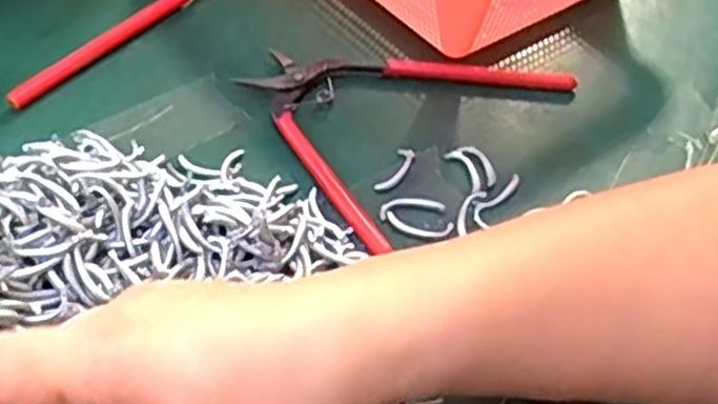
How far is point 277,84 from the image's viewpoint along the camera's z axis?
390 millimetres

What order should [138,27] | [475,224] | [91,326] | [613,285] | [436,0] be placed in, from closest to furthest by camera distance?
[91,326]
[613,285]
[475,224]
[436,0]
[138,27]

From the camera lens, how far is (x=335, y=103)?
393 mm

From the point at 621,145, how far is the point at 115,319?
0.26 m

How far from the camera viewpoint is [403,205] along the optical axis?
34.7 centimetres

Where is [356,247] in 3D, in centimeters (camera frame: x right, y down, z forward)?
(-0.1, 2.0, 33.1)

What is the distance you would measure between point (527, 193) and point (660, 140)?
80mm

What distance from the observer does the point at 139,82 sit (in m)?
0.40

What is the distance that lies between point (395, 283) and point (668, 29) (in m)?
0.29

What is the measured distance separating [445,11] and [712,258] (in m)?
0.19

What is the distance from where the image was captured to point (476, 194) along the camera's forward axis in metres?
0.35

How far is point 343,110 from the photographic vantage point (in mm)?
389

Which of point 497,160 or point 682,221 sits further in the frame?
point 497,160

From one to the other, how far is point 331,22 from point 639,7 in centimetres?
17.9

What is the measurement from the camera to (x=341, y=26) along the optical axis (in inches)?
17.31

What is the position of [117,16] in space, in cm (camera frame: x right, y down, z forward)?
(-13.9, -10.7, 44.3)

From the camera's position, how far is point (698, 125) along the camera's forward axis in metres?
0.39

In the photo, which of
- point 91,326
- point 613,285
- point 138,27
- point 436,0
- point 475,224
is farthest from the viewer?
point 138,27

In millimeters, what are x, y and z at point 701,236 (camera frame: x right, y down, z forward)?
(114, 11, 256)

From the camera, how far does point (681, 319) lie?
0.25 meters

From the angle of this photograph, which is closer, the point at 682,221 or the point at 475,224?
the point at 682,221

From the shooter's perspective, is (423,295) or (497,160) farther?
(497,160)
